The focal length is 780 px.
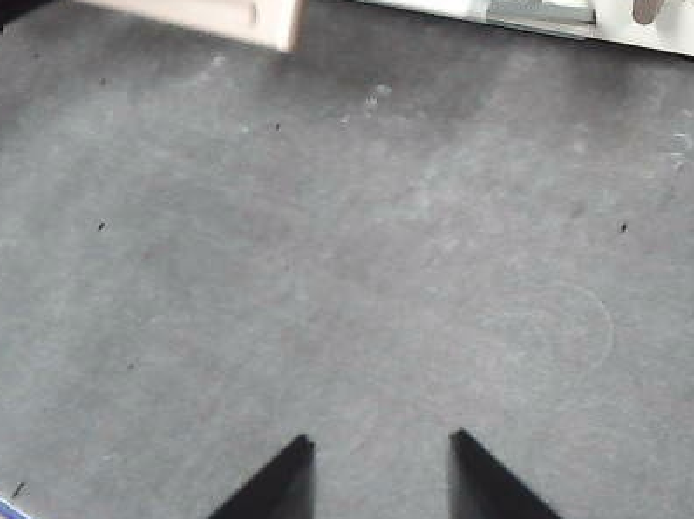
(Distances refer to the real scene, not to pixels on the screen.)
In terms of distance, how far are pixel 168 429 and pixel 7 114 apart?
0.926 feet

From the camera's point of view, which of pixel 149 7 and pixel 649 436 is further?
pixel 149 7

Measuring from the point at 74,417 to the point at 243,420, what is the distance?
9.6 cm

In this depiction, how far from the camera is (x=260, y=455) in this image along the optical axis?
0.377m

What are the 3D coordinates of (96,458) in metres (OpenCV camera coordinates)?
(-0.126, 0.101, 0.401)

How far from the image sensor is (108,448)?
1.320ft

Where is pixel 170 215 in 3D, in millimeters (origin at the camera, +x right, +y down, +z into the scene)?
(-104, -26, 470)

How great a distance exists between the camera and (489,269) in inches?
15.46

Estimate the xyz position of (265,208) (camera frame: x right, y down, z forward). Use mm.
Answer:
(-46, -30, 453)

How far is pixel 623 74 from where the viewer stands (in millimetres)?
429

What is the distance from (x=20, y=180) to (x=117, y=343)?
0.511ft

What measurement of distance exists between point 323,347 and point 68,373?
144 millimetres

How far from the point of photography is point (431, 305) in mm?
391

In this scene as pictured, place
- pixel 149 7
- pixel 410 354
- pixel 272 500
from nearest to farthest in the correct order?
pixel 272 500 → pixel 410 354 → pixel 149 7

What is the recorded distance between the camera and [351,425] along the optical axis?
37.1 cm

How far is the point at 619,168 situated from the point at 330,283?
16.1 cm

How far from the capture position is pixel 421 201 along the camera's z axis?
0.425 m

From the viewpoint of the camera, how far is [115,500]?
1.269ft

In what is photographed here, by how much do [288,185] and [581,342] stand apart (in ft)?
0.624

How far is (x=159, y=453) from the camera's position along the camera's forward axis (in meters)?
0.393

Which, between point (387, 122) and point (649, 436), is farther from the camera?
point (387, 122)

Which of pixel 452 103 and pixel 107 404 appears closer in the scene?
pixel 107 404

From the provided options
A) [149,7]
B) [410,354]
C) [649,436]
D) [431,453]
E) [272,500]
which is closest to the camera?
[272,500]
